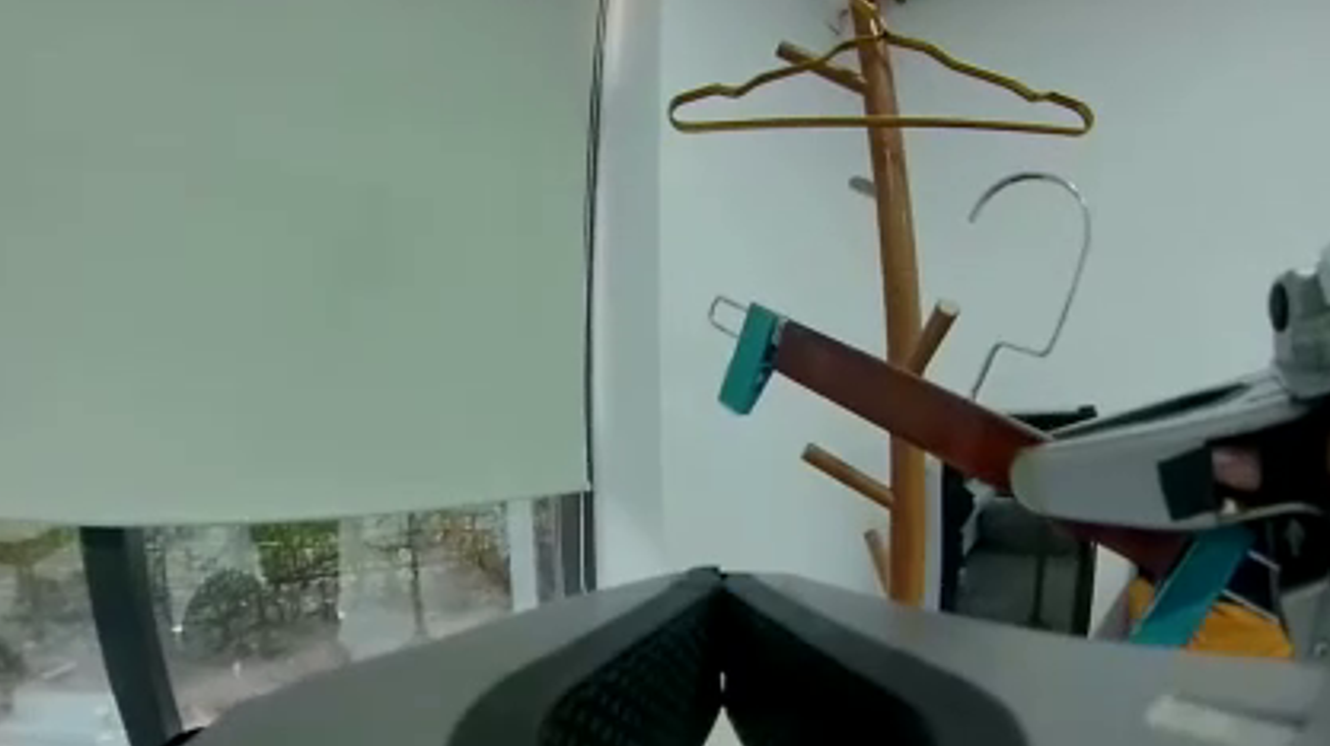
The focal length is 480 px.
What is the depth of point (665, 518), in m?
0.906
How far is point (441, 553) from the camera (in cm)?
98.9
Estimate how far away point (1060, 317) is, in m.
1.266
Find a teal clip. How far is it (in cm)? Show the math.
Pixel: (751, 361)
Edge pixels: (736, 413), (768, 309)
Size in pixels = √((768 − 736)² + (413 − 309)²) = 109 px
Real size ≈ 5.9 cm
Distance = focal length × real size / size in pixels = 480 × 5.9 / 109 = 26.0 cm
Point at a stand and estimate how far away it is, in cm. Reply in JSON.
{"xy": [897, 285], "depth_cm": 40.7}
